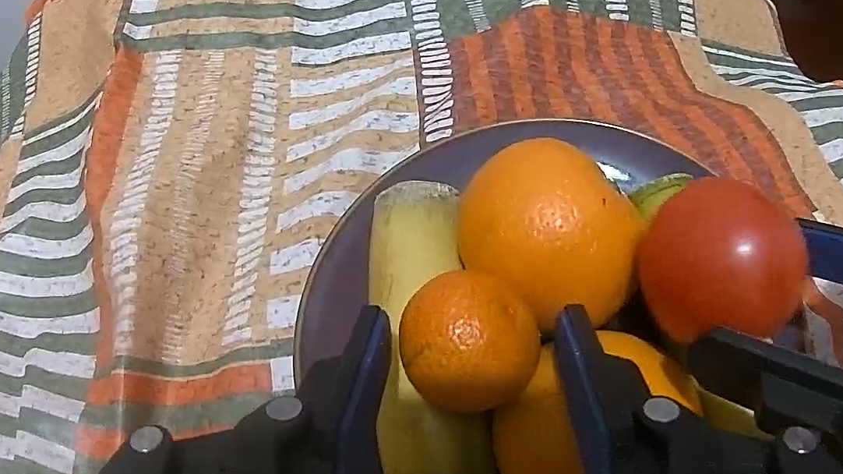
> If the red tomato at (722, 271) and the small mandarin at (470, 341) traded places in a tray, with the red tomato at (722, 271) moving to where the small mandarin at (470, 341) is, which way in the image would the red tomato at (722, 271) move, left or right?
Left
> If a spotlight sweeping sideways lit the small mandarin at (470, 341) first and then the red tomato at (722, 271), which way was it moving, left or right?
Right
